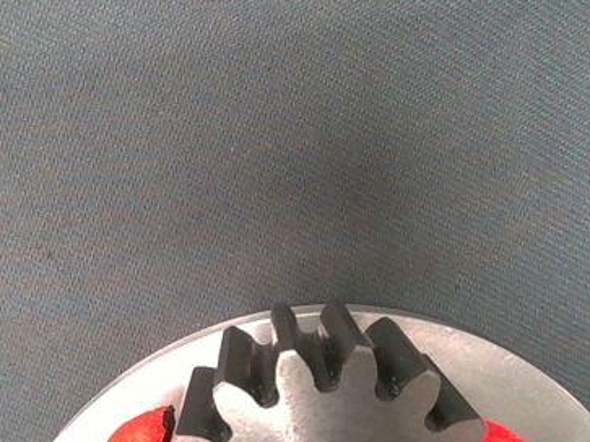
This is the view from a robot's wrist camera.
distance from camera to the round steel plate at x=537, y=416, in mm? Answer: 129
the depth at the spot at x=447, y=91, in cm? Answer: 12.7
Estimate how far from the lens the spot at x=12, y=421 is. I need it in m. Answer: 0.120
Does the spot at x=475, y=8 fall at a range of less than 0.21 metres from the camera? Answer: yep
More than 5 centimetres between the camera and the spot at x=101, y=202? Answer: yep
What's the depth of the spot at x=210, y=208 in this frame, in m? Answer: 0.122
